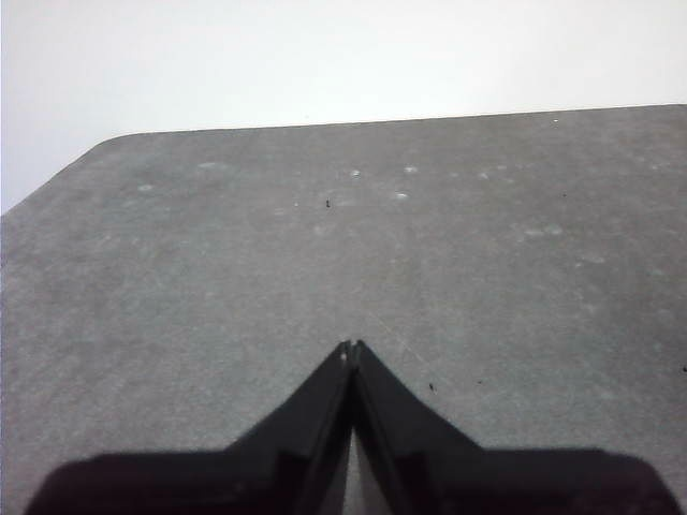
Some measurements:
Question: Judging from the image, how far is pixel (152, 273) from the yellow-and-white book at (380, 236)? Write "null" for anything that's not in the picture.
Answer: null

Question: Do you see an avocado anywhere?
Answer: no

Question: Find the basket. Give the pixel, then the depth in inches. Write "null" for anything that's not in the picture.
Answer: null

